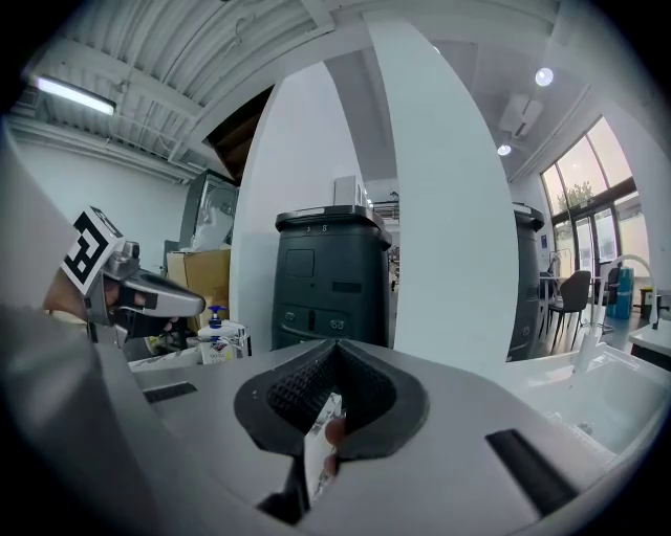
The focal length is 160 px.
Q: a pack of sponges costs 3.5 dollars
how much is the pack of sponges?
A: 3.5 dollars
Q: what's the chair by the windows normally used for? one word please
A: sitting
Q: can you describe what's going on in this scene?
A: it's a wide fisheye view of an indoor space with white walls, a big dark bin in the middle and a white sink with a tap on the right. on the left, a hand is holding a device with a black and white square marker on it. there are also big windows and a dark chair off to the right.
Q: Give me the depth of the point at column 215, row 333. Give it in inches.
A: 12.4
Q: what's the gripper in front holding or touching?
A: it's got a thin, whitish, flat item between its black jaws.
